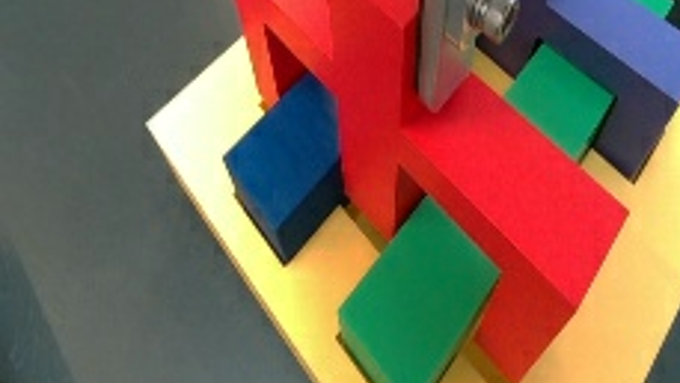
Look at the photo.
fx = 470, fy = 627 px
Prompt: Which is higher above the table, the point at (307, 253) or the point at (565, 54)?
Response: The point at (565, 54).

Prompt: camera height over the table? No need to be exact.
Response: About 25 cm.

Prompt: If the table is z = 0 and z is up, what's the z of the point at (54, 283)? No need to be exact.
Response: About 0 cm.

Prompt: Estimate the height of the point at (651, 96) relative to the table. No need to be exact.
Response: About 9 cm.

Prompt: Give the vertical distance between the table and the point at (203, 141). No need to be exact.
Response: About 5 cm.

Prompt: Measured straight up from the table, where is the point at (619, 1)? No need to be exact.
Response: About 10 cm.

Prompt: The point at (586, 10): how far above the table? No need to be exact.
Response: About 10 cm.

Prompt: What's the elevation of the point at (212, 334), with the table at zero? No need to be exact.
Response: About 0 cm.

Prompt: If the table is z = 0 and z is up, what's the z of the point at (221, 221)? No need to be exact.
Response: About 5 cm.

